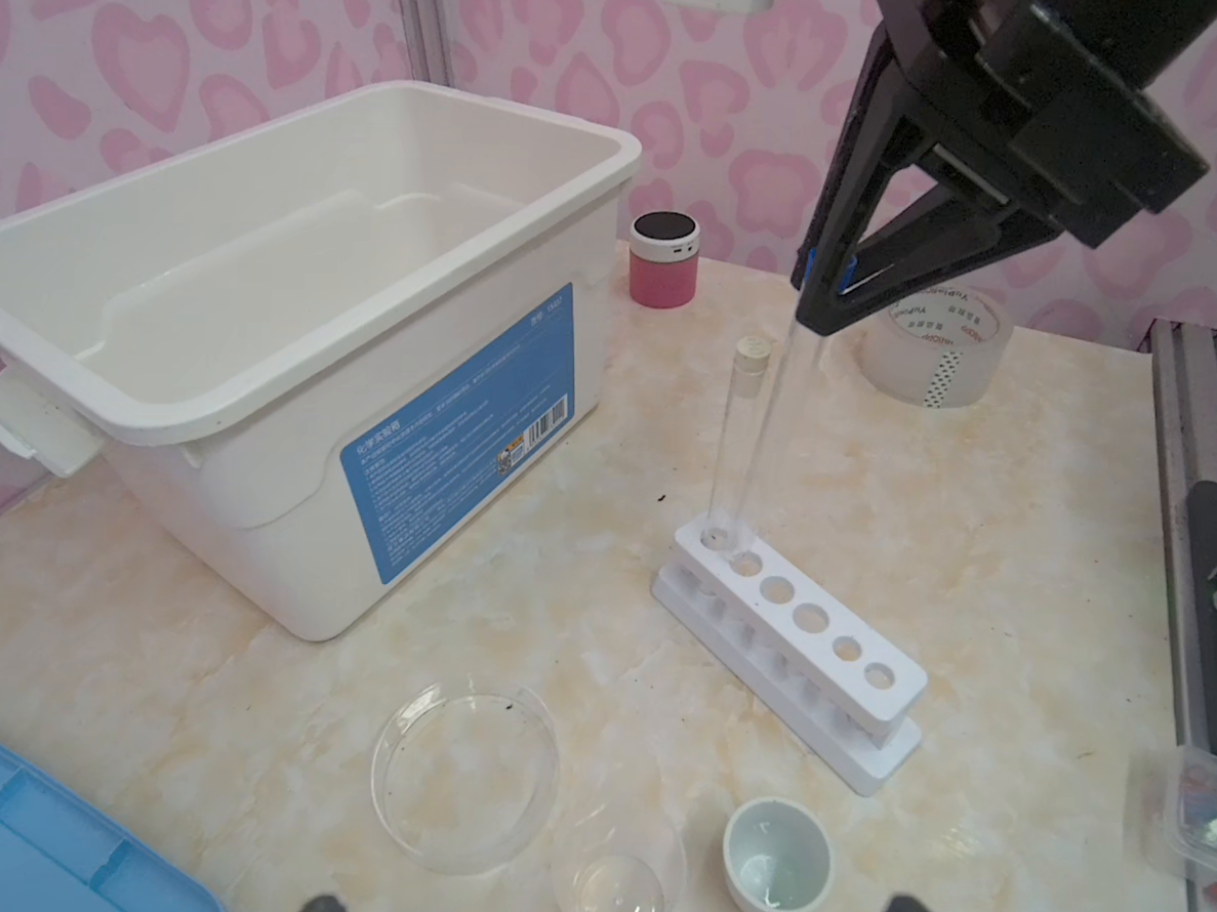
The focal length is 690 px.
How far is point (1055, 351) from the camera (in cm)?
56.7
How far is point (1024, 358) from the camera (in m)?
0.562
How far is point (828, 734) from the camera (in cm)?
33.7
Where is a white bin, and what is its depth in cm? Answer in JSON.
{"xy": [437, 216], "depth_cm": 53.9}
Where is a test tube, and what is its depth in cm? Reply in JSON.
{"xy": [730, 536], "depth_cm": 36.3}
